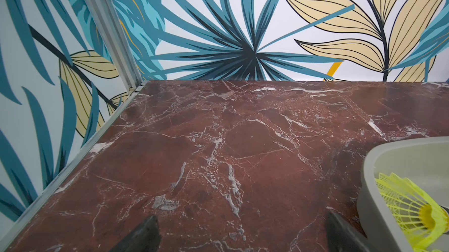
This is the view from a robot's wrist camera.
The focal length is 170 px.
the shallow grey-beige plastic tray at (438, 161) side-to-side offset from the jaws = 0.229 m right.
fingertip-to-neon yellow-green plastic shuttlecock at (421, 218) distance = 0.175 m.
gripper advance to level with the shallow grey-beige plastic tray at (438, 161) = 0.095 m.
